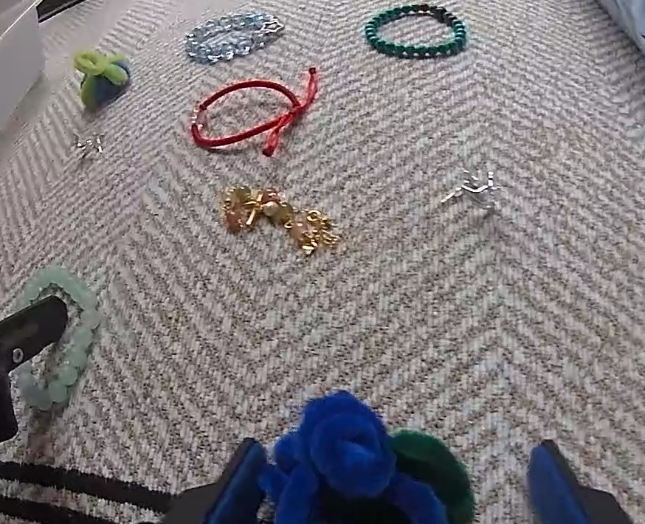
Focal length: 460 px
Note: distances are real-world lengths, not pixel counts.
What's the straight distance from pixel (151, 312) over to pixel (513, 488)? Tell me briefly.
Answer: Around 13.9 centimeters, point to point.
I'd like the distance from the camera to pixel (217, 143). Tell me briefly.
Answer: 20.4 centimeters.
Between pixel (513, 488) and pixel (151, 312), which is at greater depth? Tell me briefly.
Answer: Pixel (151, 312) is the more distant one.
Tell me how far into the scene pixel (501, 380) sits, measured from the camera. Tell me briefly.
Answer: Estimated at 12.4 centimeters.
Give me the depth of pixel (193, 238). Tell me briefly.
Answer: 17.9 centimeters, roughly.
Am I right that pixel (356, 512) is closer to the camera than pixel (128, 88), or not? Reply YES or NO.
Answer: YES
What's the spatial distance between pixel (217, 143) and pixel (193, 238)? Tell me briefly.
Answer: I get 5.2 centimeters.
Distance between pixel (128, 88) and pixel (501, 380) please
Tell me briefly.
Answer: Estimated: 28.2 centimeters.
